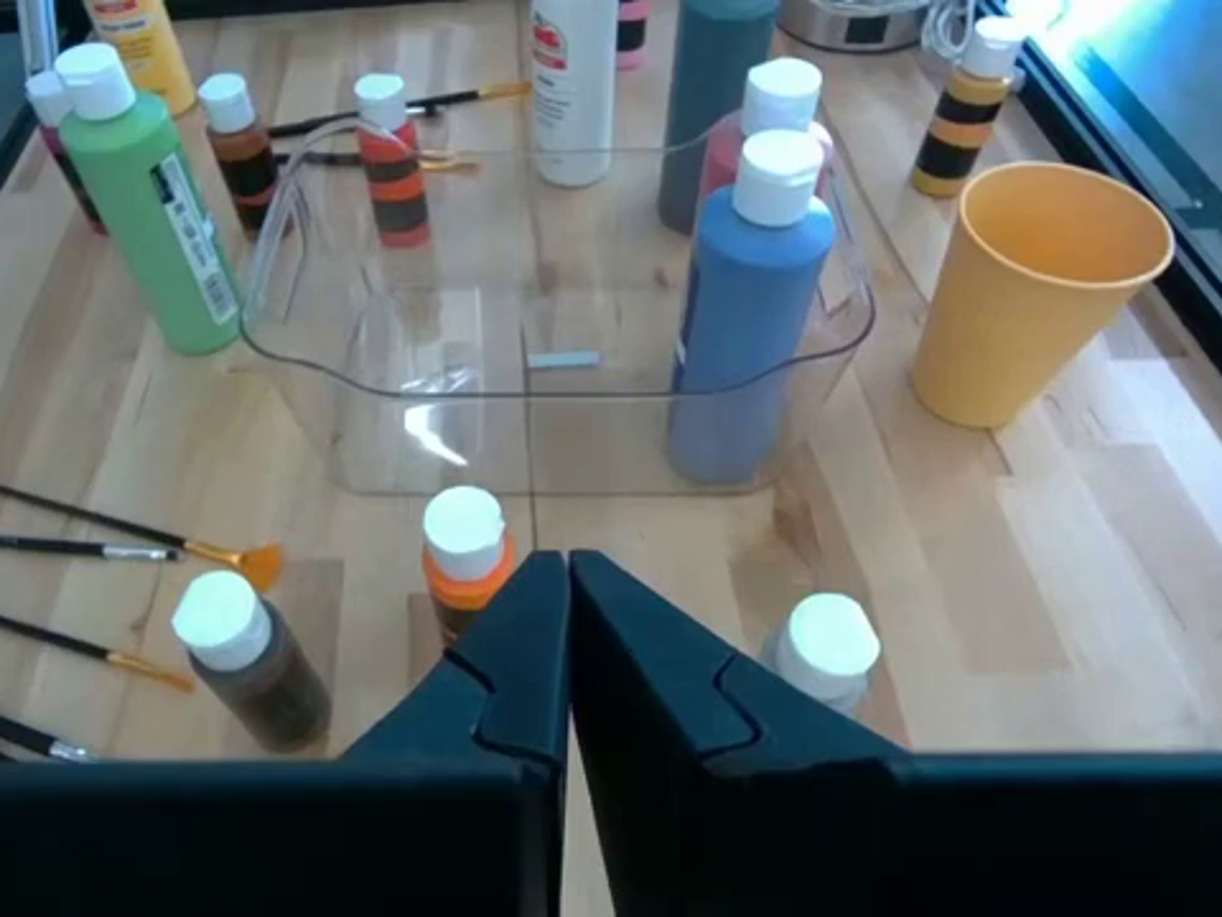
Asked to hand over the right-hand one of the two as seen in the picture, which would you give, the pink bottle @ (787, 80) or the white cap @ (220, 620)?

the pink bottle

Suppose the pink bottle @ (787, 80) leans over sideways onto the white cap @ (220, 620). Which side of the pink bottle @ (787, 80) should be propped, right or left, camera's view?

left

